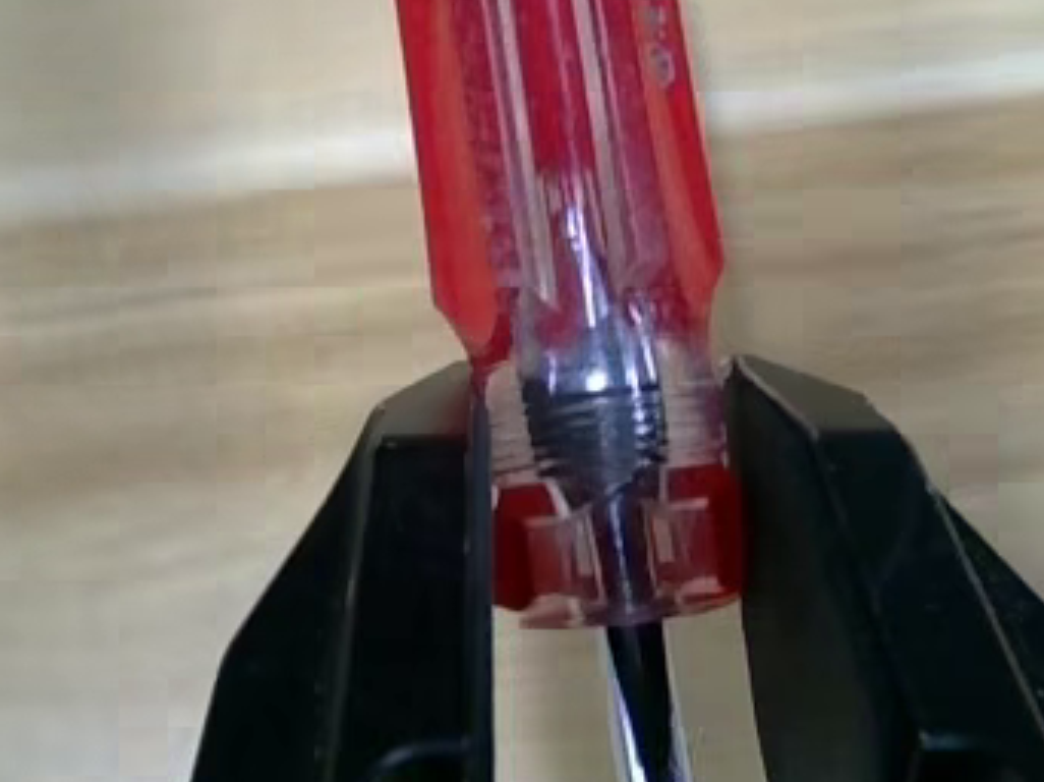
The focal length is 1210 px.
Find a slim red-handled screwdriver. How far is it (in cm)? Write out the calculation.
Pixel: (541, 62)
Edges: (451, 321), (712, 288)
Size in pixels = sqrt((712 - 451)^2 + (321 - 288)^2) = 263 px
Actual size: about 2.3 cm
Depth = focal length * actual size / size in pixels = 1210 * 2.3 / 263 = 10.6 cm
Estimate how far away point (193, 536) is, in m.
0.163
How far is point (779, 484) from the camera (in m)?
0.086
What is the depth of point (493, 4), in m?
0.105
